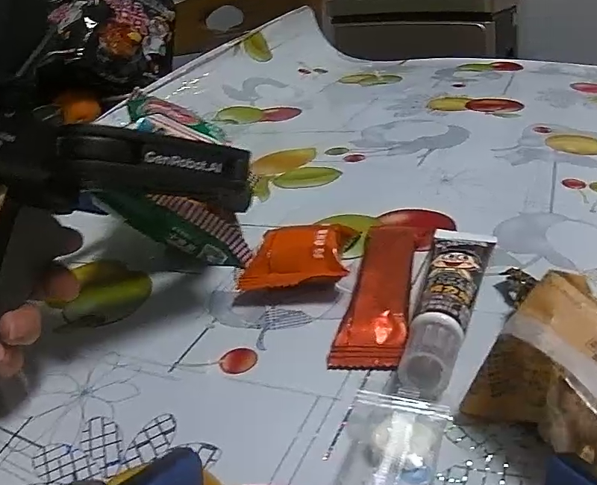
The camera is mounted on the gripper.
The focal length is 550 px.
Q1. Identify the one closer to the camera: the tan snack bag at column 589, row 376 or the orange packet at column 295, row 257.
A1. The tan snack bag is in front.

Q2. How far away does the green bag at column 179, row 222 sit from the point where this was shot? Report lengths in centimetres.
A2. That's 28.1 centimetres.

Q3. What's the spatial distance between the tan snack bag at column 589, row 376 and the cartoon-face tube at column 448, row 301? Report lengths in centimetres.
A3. I get 8.1 centimetres.

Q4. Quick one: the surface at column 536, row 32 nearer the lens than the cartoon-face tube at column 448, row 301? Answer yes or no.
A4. no

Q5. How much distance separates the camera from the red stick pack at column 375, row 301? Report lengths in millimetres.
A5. 240 millimetres from the camera.

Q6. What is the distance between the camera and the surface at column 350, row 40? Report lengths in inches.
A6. 52.0 inches or so.

